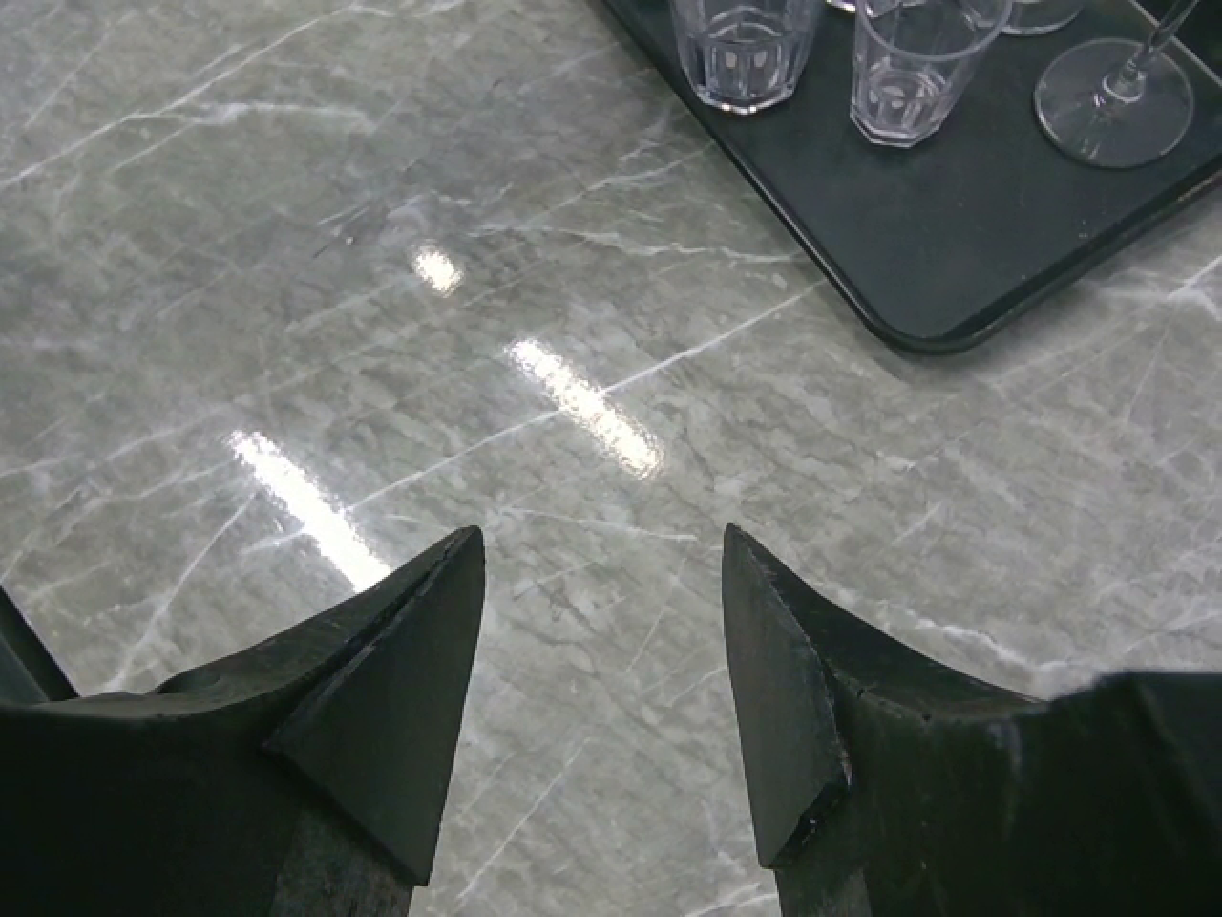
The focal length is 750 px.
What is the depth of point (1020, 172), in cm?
36.8
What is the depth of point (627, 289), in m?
0.380
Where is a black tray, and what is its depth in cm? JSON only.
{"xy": [944, 237], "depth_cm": 36.5}
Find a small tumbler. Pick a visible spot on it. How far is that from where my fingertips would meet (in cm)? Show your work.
Where the fingertips would meet: at (598, 548), depth ≈ 14.9 cm
Small tumbler: at (745, 48), depth ≈ 37.0 cm
Ahead = object depth − fingertip depth = 37.0 − 14.9 = 22.1 cm
Right of the fingertips ≈ 6.5 cm
Down from the fingertips ≈ -22.0 cm
Distance = √(ahead² + right² + down²) = √(22.1² + 6.5² + (-22.0)²) = 31.9 cm
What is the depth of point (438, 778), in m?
0.114
